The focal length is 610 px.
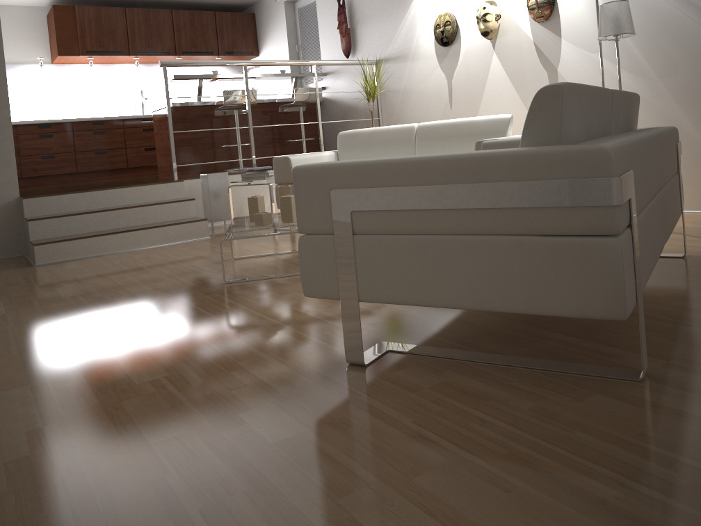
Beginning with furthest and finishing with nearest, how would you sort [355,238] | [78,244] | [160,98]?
1. [160,98]
2. [78,244]
3. [355,238]

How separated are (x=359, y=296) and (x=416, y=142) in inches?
118

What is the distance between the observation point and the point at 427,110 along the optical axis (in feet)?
18.9

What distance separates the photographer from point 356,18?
6.46 m

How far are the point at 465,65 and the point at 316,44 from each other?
2.92 meters

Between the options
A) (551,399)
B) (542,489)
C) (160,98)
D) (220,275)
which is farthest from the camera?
(160,98)

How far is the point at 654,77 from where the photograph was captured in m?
3.84

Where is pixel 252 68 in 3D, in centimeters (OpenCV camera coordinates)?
(-148, -290, 882)

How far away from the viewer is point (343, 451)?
4.36 feet

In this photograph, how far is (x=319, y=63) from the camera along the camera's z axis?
19.4 feet

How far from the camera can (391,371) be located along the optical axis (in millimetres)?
1732

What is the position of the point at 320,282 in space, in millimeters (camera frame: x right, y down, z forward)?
(-88, 55, 1798)

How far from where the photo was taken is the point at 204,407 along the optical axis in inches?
63.5

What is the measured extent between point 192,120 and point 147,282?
379 cm

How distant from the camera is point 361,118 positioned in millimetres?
6729

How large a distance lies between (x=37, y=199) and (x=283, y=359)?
345 centimetres

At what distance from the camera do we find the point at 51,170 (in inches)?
292

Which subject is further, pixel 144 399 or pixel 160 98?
pixel 160 98

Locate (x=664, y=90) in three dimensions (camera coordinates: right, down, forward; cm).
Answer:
(203, -110, 381)

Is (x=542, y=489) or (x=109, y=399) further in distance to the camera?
(x=109, y=399)

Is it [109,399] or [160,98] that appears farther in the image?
[160,98]

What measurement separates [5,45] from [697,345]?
8434 millimetres

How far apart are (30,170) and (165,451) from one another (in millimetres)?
6999
